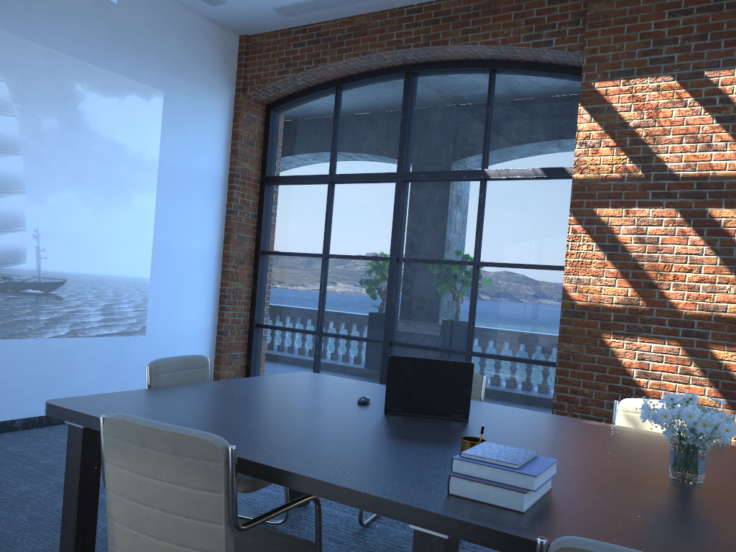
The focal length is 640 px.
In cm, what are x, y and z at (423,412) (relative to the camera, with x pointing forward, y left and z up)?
(293, -26, -51)

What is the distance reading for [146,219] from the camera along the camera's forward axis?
239 inches

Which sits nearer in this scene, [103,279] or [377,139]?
[103,279]

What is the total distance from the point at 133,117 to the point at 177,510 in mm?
4838

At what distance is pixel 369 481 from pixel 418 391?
104 cm

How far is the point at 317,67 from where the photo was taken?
6.40 meters

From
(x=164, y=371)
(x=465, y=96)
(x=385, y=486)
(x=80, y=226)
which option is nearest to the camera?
(x=385, y=486)

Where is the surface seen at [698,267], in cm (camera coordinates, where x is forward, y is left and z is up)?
(451, -234, 24)

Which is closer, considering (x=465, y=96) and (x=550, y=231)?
(x=550, y=231)

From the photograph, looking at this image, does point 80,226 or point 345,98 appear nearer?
point 80,226

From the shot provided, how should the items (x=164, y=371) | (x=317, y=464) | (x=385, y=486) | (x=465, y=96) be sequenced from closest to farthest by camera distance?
(x=385, y=486)
(x=317, y=464)
(x=164, y=371)
(x=465, y=96)

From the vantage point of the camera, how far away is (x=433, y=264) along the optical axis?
6146 millimetres

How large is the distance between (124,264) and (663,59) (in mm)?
4808

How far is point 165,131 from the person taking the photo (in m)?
6.18

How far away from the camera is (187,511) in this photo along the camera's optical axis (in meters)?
1.91

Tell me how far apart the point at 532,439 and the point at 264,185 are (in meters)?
5.23

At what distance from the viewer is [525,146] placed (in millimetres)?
5691

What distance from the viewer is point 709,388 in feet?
14.6

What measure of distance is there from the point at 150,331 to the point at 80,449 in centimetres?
373

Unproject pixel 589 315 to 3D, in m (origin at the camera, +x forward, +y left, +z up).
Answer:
(4.90, -1.70, -0.11)

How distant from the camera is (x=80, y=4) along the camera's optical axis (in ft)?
17.5

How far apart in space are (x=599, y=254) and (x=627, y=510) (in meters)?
3.35

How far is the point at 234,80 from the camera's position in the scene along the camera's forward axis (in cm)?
690
